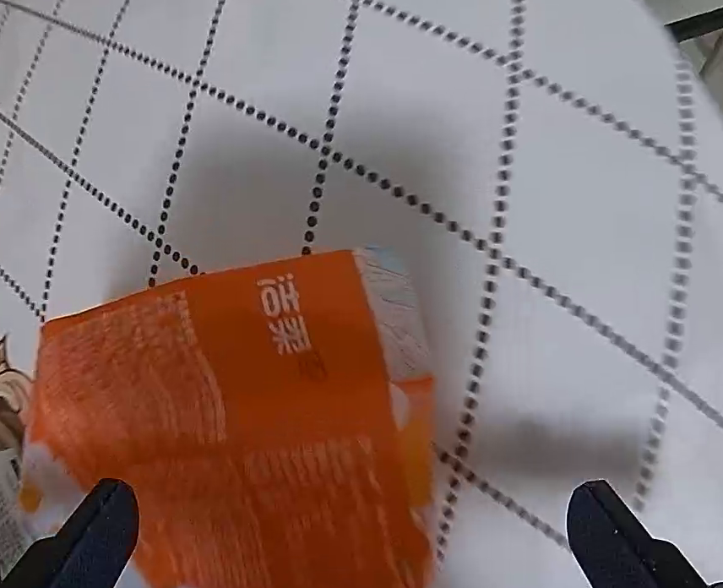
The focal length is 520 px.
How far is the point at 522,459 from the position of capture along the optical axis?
0.489 ft

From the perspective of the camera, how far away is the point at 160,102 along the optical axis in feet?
0.642

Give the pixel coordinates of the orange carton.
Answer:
(236,463)

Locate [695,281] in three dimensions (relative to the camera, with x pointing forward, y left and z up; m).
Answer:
(0.142, -0.105, 0.006)

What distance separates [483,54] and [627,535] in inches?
6.07

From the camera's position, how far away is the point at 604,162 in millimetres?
153

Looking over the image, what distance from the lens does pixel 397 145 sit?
17.0cm

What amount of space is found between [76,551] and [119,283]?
13.4cm

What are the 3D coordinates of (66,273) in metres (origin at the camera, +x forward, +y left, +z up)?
(0.198, 0.125, 0.011)

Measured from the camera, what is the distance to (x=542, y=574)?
14.2 centimetres

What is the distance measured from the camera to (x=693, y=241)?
14.3cm

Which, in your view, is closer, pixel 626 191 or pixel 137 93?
pixel 626 191

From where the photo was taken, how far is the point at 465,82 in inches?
6.57

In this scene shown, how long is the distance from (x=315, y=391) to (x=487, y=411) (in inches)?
2.33

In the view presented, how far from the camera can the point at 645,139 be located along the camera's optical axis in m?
0.151

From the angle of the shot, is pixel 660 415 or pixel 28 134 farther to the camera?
pixel 28 134

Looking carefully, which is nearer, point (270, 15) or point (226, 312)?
point (226, 312)

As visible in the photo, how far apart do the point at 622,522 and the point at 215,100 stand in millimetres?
190
